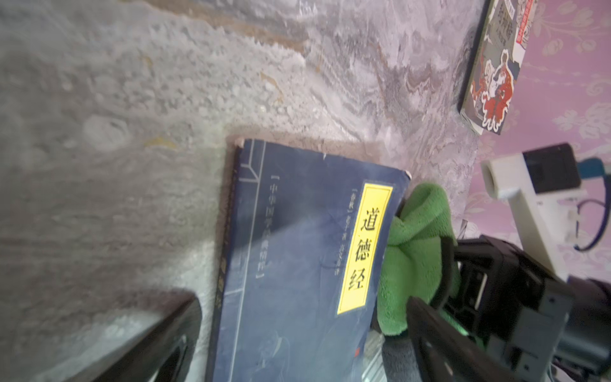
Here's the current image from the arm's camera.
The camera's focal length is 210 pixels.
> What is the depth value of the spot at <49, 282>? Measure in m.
0.064
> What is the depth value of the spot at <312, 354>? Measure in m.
0.154
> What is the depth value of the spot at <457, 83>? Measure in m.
0.268
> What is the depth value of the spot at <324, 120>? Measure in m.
0.125
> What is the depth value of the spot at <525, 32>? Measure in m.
0.353
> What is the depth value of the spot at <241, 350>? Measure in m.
0.115
